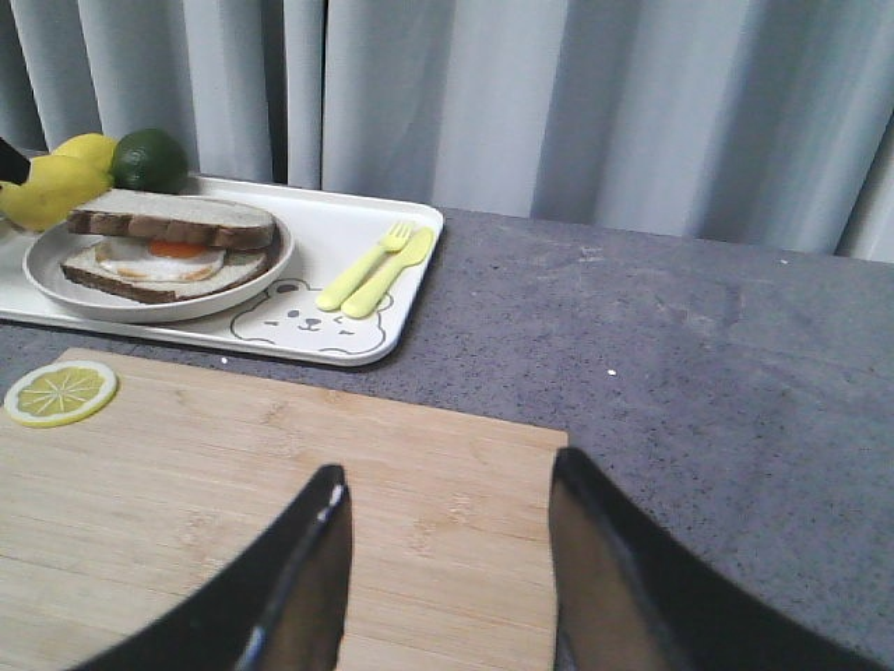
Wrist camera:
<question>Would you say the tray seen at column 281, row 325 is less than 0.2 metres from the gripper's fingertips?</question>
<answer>No</answer>
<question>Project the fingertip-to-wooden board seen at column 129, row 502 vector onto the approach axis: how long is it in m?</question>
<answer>That'd be 0.195 metres.</answer>
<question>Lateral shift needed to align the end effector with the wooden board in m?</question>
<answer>0.162 metres left, more or less.</answer>
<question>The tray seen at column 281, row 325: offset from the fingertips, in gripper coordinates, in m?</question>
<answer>It's 0.125 metres left, 0.112 metres down and 0.377 metres forward in the gripper's frame.</answer>
